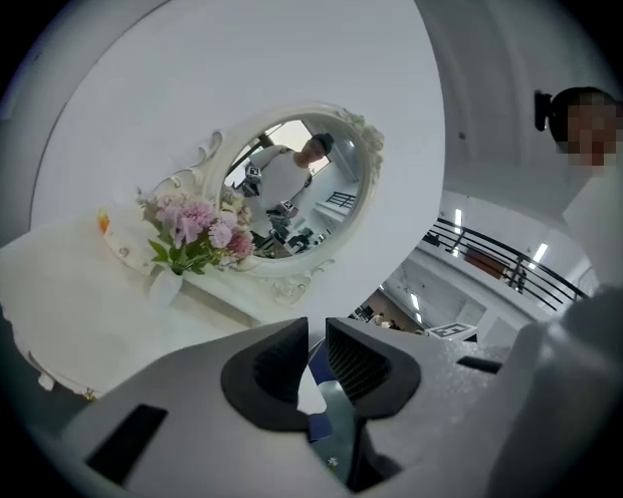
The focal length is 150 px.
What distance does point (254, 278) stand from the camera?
0.528 metres

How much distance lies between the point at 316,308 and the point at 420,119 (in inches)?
45.25

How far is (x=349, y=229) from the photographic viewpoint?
23.92 inches

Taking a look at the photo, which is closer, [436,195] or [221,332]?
[221,332]

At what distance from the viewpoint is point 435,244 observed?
11.672 ft

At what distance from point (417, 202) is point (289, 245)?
791 mm

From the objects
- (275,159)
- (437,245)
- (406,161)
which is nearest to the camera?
(275,159)

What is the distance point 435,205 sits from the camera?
91.3 centimetres

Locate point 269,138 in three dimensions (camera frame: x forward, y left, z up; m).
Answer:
(0.384, 0.126, 0.332)

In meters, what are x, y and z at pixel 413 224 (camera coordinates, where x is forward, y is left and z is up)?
(0.857, -0.654, 0.156)

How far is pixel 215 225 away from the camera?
0.783 ft

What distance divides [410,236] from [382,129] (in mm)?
691

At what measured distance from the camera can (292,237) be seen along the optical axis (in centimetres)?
59.7

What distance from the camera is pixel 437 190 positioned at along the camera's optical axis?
0.848 meters

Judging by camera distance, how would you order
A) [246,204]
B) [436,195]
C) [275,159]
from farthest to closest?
[436,195], [246,204], [275,159]

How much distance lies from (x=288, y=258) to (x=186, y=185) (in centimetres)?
42.4

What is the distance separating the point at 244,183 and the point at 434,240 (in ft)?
15.760

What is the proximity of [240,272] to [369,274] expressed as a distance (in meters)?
0.684

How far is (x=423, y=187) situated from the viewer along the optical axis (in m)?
0.752

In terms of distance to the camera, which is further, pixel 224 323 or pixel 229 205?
pixel 229 205

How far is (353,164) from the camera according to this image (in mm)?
526

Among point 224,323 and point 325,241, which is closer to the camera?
point 224,323

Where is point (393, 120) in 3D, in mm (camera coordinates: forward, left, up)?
(484, -352, 551)
